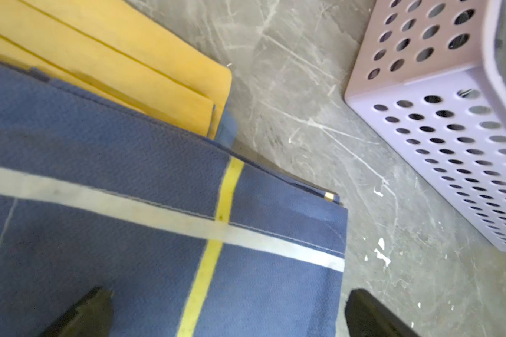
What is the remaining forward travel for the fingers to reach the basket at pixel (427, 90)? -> 7.6 cm.
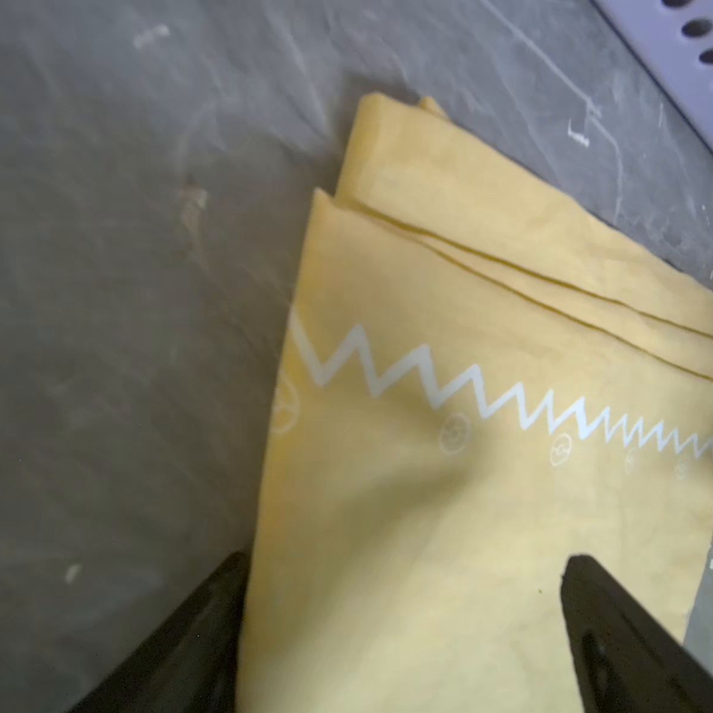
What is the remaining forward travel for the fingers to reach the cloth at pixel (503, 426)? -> 3.5 cm.
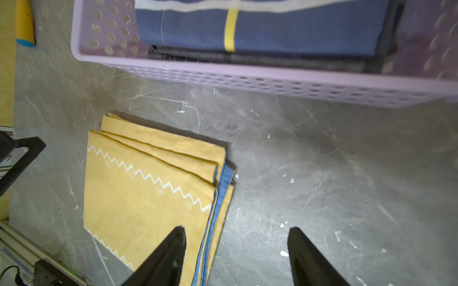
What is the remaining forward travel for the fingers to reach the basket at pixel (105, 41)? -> 16.5 cm.
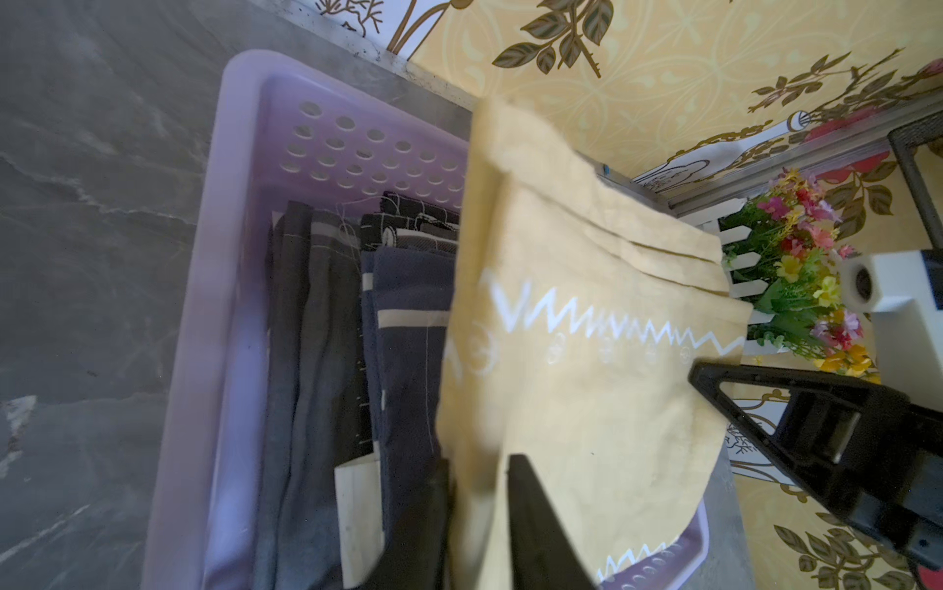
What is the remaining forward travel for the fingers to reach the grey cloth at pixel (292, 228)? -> 10.5 cm.
